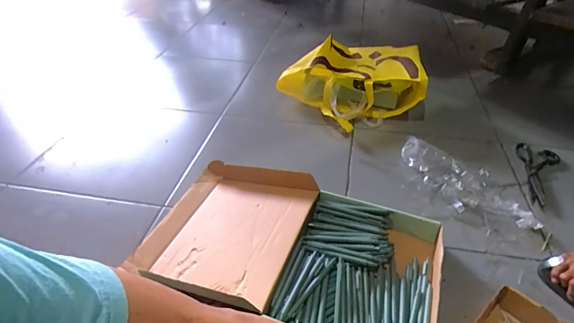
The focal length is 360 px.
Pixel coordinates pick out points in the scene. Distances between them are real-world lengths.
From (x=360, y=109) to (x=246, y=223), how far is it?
0.555 meters

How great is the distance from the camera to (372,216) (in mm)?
725

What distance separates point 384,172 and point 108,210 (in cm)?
66.2

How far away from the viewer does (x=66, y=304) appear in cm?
20.2

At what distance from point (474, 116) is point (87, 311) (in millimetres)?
1228

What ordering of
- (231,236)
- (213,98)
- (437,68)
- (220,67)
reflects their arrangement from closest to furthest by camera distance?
(231,236)
(213,98)
(220,67)
(437,68)

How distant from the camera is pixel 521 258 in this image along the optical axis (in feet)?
2.292

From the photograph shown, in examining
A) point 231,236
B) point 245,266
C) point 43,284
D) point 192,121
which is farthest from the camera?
point 192,121

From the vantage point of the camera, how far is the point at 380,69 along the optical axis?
117.1 cm

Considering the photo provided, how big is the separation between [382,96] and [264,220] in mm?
608

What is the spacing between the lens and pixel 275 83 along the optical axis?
1160mm

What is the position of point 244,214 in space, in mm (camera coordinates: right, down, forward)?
(-88, 110, 749)

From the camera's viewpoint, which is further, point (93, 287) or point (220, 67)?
point (220, 67)

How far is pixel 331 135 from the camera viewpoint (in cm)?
105.5

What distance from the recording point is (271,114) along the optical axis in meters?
1.117

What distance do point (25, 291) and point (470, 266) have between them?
2.275 ft

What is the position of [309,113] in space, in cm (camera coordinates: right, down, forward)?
(6.8, -14.8, 109.9)

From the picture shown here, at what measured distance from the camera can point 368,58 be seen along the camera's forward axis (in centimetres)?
126.6

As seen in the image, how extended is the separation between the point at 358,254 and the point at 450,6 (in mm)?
1161

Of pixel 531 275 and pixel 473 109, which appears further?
pixel 473 109

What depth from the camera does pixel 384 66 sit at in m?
1.180

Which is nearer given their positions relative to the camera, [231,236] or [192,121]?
[231,236]

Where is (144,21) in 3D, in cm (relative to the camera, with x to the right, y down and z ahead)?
(-73.4, -71.9, 184.9)
